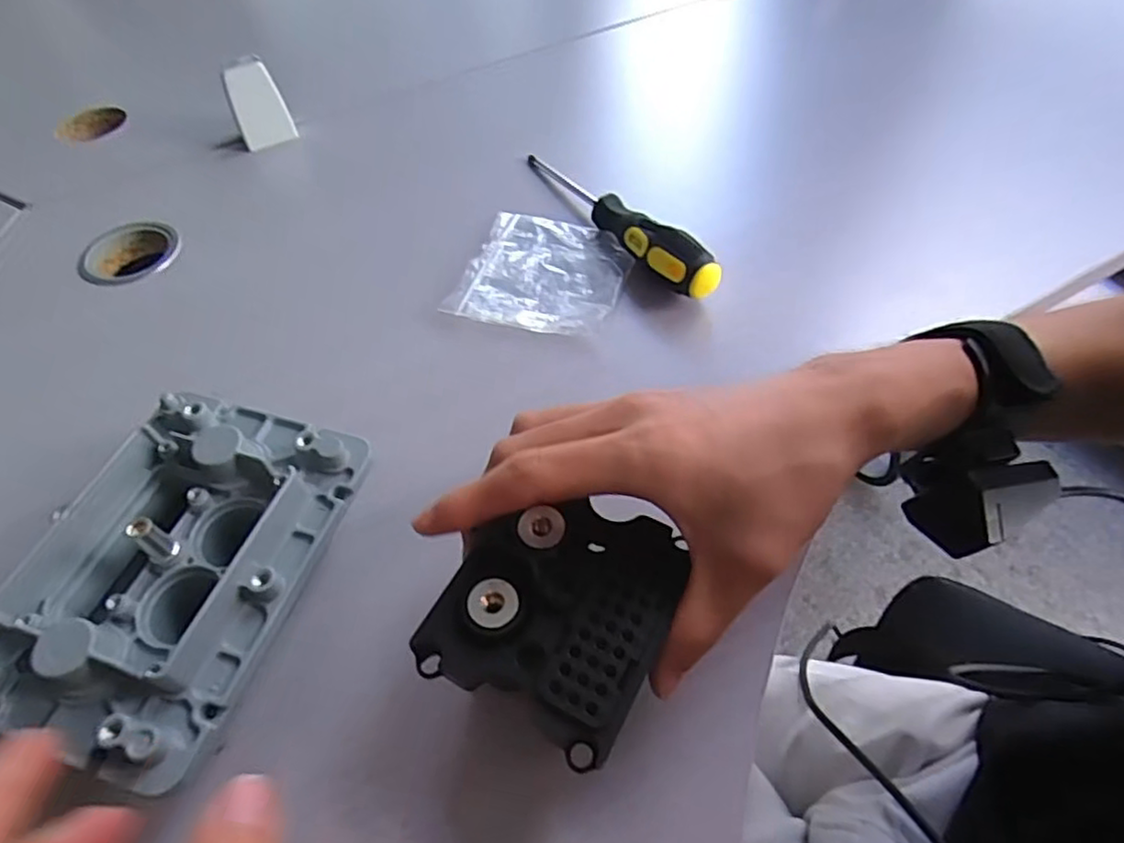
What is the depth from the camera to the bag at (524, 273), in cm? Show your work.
Edges: (467, 263), (620, 292)
True size across the view ≈ 10.1 cm
Size in pixels = √((620 − 467)² + (292 − 263)²) = 156 px
Focal length ≈ 650 px
Depth = focal length × true size / size in pixels = 650 × 10.1 / 156 = 42.1 cm
